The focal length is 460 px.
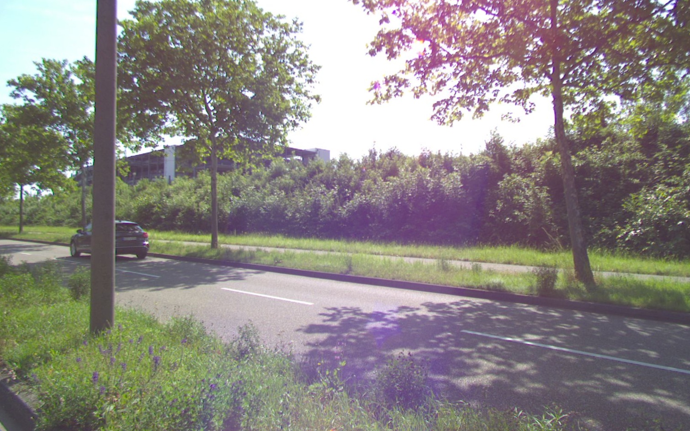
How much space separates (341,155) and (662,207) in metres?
25.4

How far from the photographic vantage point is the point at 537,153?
2682 cm

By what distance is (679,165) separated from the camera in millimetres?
20526

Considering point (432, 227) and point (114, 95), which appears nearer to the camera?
point (114, 95)

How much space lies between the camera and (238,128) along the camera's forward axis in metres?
16.9

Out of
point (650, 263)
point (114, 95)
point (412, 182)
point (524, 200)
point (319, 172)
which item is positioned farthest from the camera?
point (319, 172)

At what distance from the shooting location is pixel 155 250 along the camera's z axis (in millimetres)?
16872

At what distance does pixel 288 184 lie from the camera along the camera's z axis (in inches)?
1487

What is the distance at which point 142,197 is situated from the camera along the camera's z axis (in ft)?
187

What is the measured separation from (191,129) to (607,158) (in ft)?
64.9

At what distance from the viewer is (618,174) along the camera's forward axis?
71.9ft

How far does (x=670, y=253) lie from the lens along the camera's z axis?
16.7 m

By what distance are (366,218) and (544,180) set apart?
33.7ft

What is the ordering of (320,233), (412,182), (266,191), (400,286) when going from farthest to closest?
(266,191) → (320,233) → (412,182) → (400,286)

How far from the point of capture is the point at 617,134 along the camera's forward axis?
2565 cm

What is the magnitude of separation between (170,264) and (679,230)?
1887 cm

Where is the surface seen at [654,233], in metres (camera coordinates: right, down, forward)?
(11.68, 0.67, 17.07)

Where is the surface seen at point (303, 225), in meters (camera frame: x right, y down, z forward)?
(-2.88, 0.65, 31.89)

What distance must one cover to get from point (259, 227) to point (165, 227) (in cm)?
1369

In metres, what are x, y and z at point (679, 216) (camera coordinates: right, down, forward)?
(12.75, 0.05, 17.21)

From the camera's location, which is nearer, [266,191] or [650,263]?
[650,263]

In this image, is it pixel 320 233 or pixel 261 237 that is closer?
pixel 320 233

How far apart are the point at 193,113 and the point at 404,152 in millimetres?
18301
